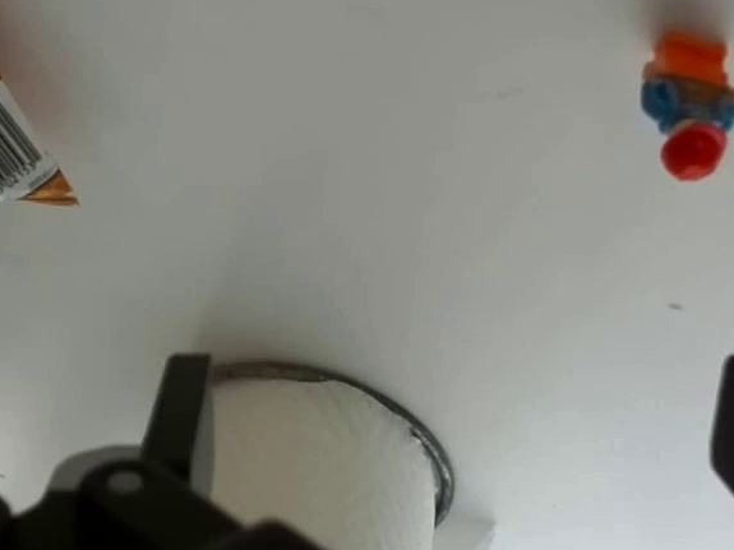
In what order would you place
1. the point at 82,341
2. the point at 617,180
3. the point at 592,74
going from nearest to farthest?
the point at 592,74 → the point at 617,180 → the point at 82,341

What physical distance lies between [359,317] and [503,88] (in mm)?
111

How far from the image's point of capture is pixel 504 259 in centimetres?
30.9

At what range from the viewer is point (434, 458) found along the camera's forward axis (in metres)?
0.392

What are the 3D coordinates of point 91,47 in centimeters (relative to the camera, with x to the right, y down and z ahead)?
(-8.5, -7.0, 28.3)

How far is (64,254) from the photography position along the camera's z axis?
1.161ft

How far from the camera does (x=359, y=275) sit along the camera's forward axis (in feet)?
1.079

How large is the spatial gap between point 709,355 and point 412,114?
0.434 feet

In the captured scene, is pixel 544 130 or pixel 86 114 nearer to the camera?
pixel 544 130

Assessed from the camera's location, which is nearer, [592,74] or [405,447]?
[592,74]

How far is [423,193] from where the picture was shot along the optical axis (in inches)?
11.71

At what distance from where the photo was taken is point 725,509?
38.1cm

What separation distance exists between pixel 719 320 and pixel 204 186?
0.173 metres

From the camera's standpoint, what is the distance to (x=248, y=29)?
26.7 centimetres

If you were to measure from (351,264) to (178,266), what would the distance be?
0.223ft

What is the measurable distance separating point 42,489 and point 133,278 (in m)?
0.197

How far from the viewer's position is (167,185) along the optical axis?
0.317 m

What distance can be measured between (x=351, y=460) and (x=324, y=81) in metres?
0.143

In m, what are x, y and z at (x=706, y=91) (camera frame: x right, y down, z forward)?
(0.081, -0.044, 0.233)

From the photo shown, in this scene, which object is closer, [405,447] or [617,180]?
[617,180]

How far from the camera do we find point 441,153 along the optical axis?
0.285m

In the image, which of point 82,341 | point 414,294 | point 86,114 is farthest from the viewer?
point 82,341

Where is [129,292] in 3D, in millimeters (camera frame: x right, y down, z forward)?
(-94, 7, 362)
